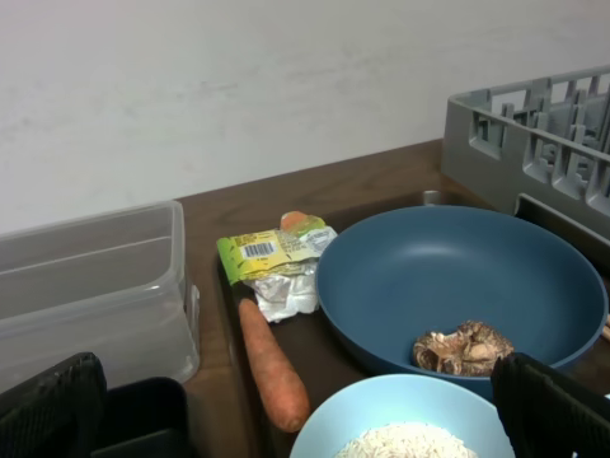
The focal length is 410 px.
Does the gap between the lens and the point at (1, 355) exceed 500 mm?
No

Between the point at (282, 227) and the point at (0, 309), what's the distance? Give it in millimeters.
267

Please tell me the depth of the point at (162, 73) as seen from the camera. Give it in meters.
0.529

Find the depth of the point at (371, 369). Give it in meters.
0.275

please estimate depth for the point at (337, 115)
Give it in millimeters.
625

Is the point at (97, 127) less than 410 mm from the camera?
No

